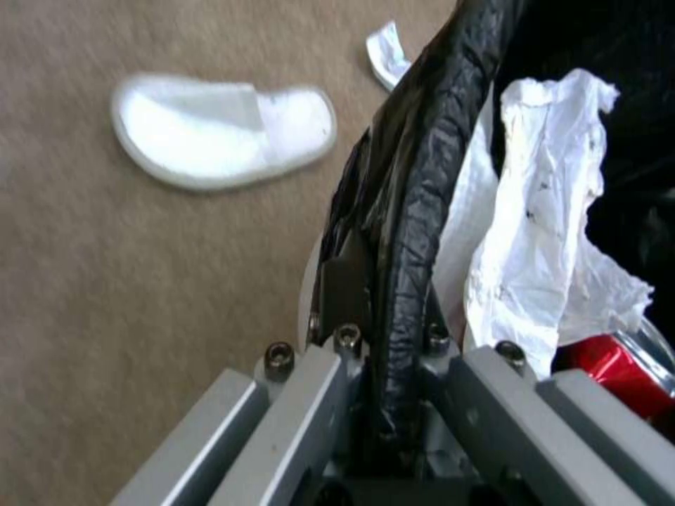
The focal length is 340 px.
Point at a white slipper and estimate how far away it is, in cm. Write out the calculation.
Position in the image: (195, 134)
Endpoints: (114, 126), (332, 145)
Apparent size = √((332 - 114)² + (145 - 126)²) = 219 px
Physical size ≈ 25.4 cm
Distance = focal length × physical size / apparent size = 340 × 25.4 / 219 = 39.4 cm
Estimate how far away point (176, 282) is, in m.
0.336
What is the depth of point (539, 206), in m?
0.121
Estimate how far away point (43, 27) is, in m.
0.339
